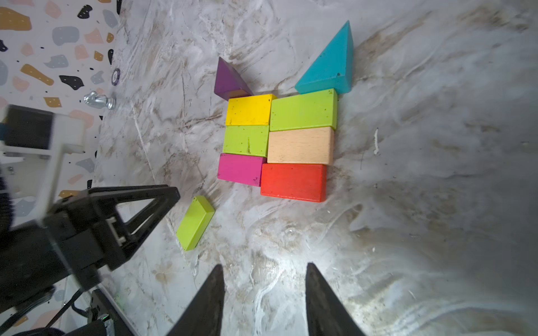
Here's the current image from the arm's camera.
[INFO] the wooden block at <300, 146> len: 6.0 cm.
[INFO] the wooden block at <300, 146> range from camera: 16.7 cm.
